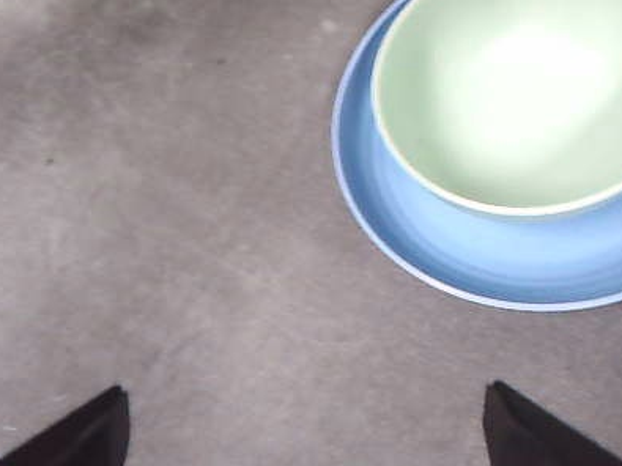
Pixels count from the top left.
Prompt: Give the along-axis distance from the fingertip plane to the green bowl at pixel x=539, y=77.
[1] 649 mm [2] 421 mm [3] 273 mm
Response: 3

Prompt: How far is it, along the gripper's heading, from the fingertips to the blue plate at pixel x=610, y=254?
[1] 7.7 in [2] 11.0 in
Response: 1

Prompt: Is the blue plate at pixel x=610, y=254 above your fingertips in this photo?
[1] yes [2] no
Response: 1

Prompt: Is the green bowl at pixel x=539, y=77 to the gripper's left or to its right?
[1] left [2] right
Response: 2

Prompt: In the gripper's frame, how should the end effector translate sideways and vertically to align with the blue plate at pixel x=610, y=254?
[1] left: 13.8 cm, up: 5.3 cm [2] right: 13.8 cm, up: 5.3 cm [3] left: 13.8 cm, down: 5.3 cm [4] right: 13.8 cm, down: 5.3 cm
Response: 4

